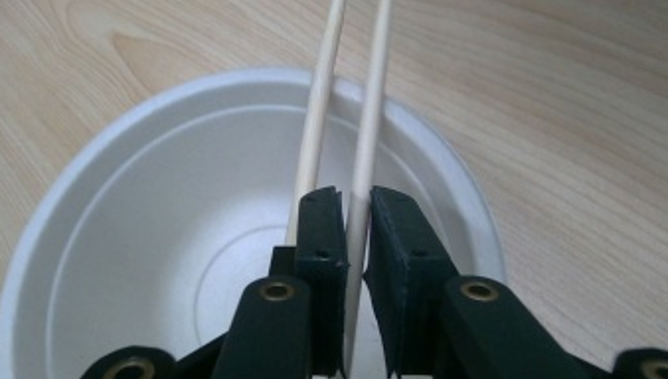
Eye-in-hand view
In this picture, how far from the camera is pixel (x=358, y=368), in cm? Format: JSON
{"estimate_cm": 14.1}
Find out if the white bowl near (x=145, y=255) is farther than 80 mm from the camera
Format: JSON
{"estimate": true}
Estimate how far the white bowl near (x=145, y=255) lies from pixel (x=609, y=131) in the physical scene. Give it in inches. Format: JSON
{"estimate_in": 6.8}
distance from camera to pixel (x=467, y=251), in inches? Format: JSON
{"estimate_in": 4.2}
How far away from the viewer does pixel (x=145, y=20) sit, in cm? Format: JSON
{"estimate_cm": 21.4}
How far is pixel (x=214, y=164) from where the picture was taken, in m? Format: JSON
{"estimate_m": 0.149}
